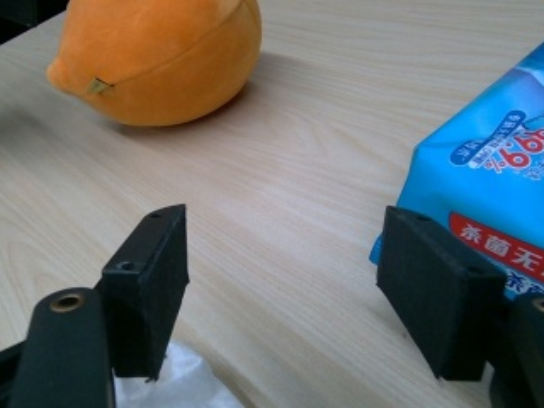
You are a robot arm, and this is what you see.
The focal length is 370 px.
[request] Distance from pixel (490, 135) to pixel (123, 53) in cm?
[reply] That's roughly 19.5 cm.
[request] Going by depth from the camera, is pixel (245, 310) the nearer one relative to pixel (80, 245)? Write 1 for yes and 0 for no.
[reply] 1
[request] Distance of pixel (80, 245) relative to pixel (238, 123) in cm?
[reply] ~13.4 cm
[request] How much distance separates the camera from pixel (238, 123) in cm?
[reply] Roughly 26.8 cm.
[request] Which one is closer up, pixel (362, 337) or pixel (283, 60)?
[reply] Pixel (362, 337), it seems.
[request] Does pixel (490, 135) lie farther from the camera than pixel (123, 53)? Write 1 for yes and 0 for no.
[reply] 0
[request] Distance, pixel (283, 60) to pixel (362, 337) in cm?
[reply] About 24.2 cm.
